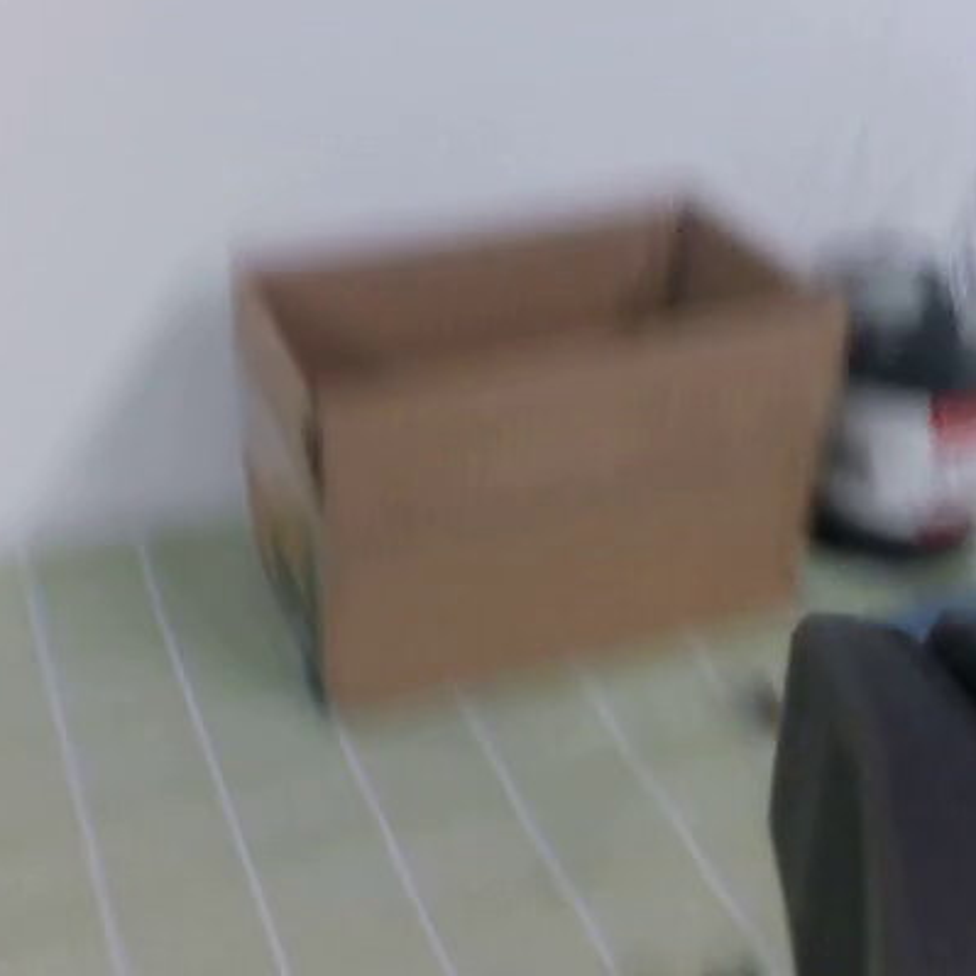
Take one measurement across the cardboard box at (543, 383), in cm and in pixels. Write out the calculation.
Actual span: about 16.6 cm
Opposite edges: (521, 237), (584, 653)
Apparent span = sqrt((584 - 521)^2 + (653 - 237)^2) = 421 px
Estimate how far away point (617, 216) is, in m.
0.606
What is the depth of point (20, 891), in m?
0.490
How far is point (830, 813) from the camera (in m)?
0.099
